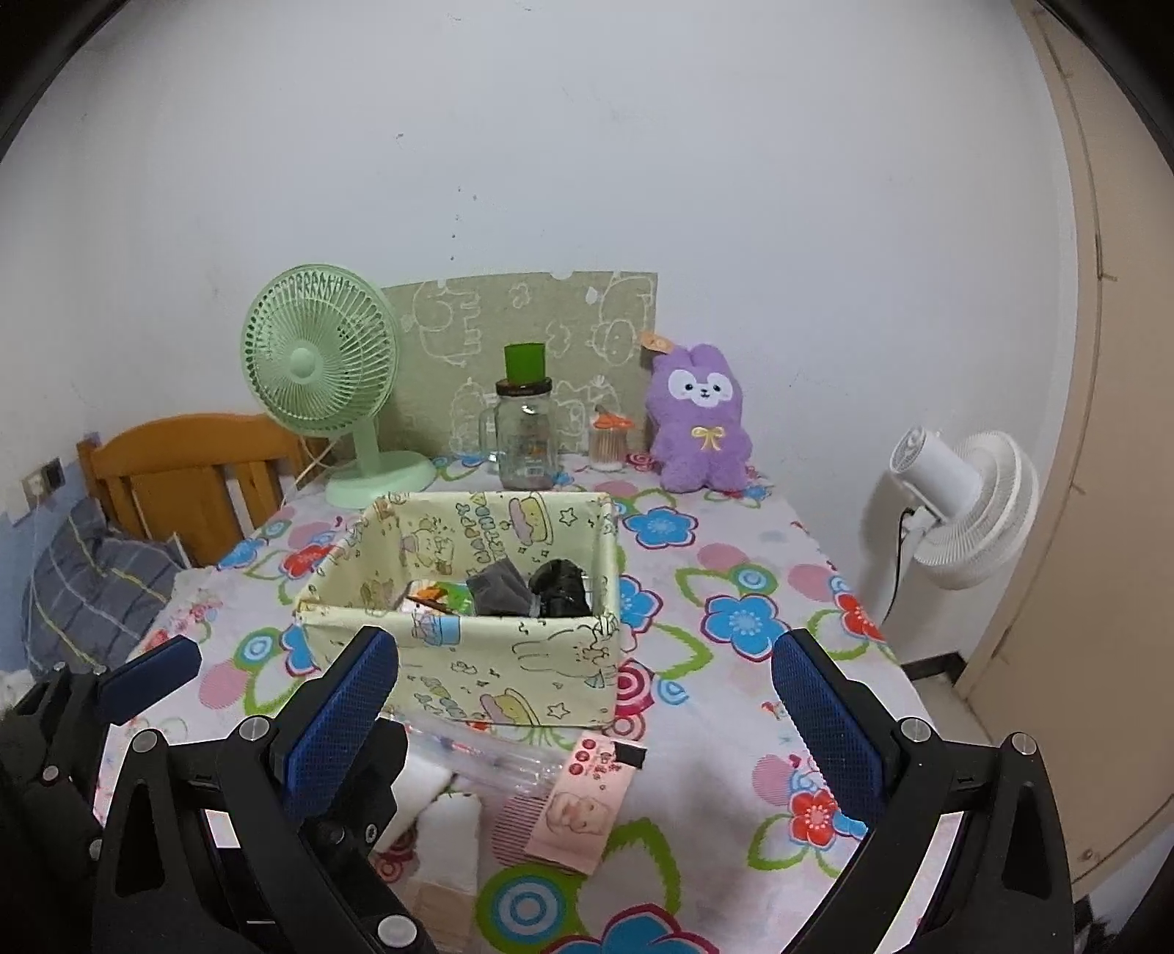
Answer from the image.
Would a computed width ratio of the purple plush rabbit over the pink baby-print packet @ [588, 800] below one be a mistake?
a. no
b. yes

b

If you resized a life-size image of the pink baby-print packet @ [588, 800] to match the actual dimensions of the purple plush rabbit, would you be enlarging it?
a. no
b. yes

b

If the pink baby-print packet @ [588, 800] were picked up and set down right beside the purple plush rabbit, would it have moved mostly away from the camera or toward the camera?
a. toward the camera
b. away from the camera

b

